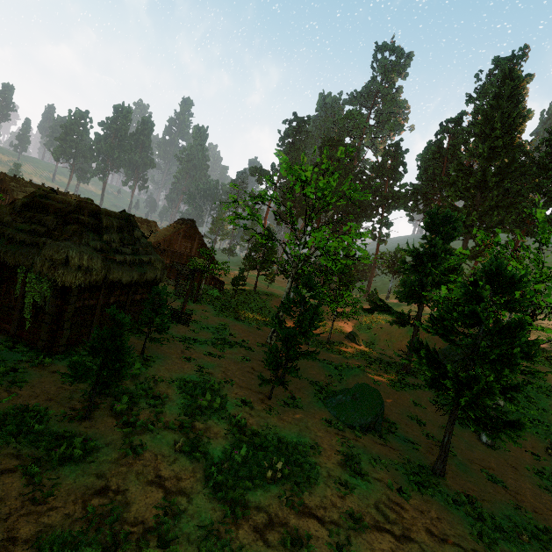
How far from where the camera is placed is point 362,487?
30.7 ft

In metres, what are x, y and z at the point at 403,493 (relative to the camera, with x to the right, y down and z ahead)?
(4.31, 7.38, 9.52)

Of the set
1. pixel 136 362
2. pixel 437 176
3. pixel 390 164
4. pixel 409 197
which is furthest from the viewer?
pixel 390 164

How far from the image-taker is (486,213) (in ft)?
120

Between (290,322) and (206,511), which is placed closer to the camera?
(206,511)

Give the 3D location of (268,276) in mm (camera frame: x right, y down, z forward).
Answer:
(-960, 157, 38568)

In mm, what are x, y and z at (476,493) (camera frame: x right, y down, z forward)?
(7493, 8159, 10511)

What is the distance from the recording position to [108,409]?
9.70m

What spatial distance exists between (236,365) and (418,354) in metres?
9.74

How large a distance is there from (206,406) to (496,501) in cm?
1142

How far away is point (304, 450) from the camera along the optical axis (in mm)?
10394

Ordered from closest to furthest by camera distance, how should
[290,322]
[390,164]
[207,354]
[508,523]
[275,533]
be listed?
1. [275,533]
2. [508,523]
3. [207,354]
4. [290,322]
5. [390,164]

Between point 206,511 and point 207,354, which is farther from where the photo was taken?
point 207,354

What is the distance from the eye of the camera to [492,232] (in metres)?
35.6

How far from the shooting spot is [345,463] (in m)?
10.3

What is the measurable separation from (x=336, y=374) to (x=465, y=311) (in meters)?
9.81

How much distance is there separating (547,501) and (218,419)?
1359 centimetres

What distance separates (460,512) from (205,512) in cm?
847

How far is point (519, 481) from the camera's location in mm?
12171

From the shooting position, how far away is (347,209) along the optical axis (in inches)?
2070

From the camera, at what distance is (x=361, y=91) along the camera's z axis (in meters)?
70.5

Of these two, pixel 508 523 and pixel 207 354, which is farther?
pixel 207 354

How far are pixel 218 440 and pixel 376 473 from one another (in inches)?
233
